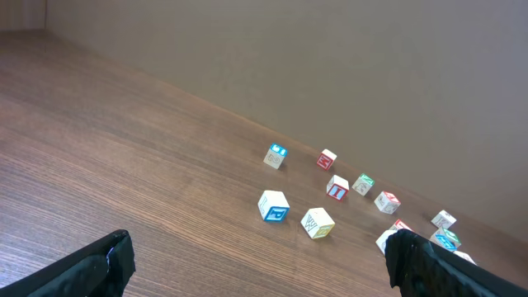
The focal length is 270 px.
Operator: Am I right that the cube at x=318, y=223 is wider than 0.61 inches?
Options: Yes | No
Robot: Yes
